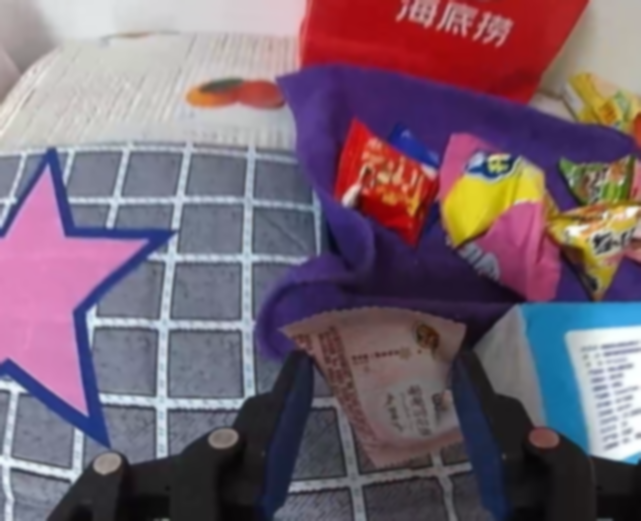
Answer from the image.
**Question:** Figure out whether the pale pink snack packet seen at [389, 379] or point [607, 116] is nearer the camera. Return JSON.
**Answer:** {"estimate": "pale pink snack packet seen at [389, 379]"}

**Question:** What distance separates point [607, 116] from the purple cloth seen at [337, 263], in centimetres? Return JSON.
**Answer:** {"estimate_cm": 39}

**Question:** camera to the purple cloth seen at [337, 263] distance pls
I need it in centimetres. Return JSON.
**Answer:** {"estimate_cm": 17}

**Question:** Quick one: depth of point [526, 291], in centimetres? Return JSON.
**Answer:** {"estimate_cm": 19}

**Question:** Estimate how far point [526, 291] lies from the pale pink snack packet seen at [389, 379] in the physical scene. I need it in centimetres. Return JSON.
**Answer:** {"estimate_cm": 12}

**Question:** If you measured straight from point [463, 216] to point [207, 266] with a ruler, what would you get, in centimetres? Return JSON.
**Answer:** {"estimate_cm": 14}

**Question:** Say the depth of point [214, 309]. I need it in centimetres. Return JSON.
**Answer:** {"estimate_cm": 20}

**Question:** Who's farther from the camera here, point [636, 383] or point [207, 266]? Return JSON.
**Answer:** {"estimate": "point [207, 266]"}

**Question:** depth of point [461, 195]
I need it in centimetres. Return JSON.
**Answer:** {"estimate_cm": 21}

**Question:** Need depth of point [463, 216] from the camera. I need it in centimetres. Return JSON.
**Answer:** {"estimate_cm": 21}

